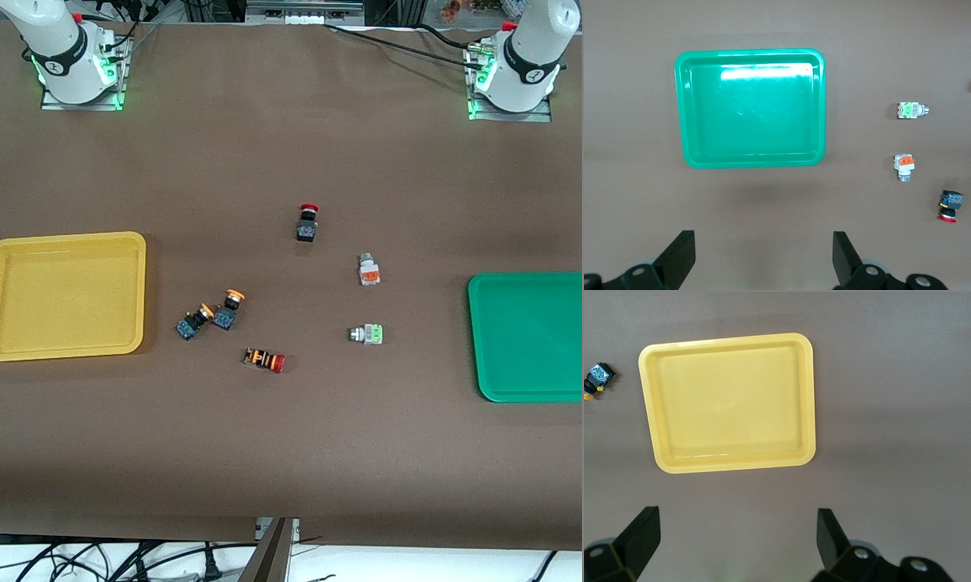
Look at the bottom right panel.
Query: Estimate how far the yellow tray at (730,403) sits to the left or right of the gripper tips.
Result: It comes to 0.045 m to the left.
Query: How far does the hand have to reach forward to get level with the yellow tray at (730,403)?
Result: 0.398 m more.
